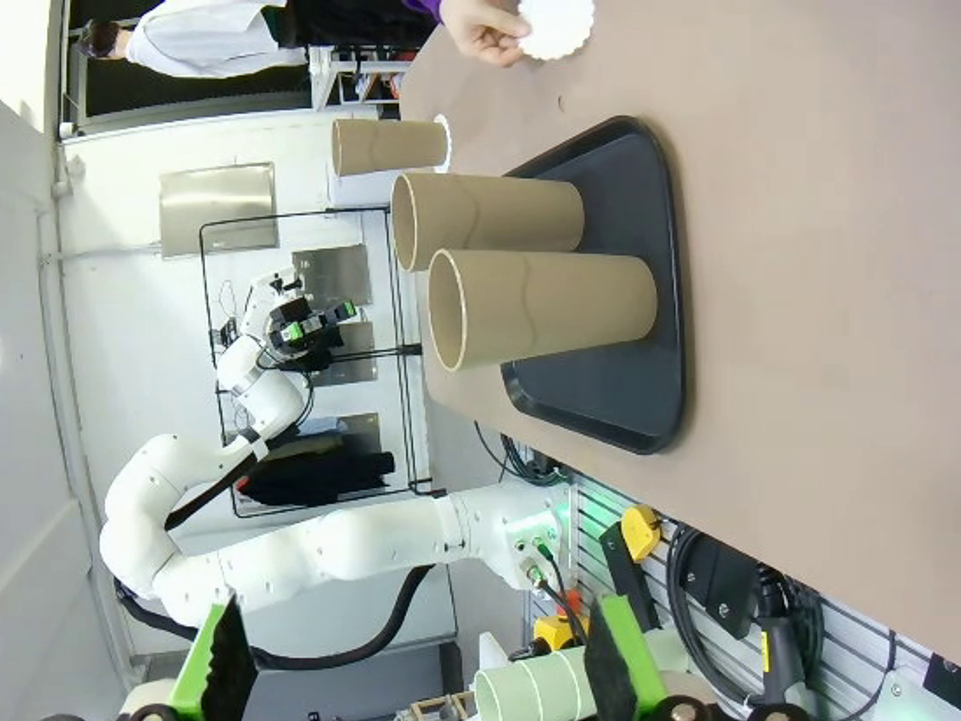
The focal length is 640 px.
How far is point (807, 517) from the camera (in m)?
0.32
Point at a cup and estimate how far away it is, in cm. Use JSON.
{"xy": [441, 210], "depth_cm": 47.8}
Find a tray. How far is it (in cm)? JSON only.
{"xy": [617, 394], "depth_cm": 52.4}
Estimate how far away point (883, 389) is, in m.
0.26
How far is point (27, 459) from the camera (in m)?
3.22
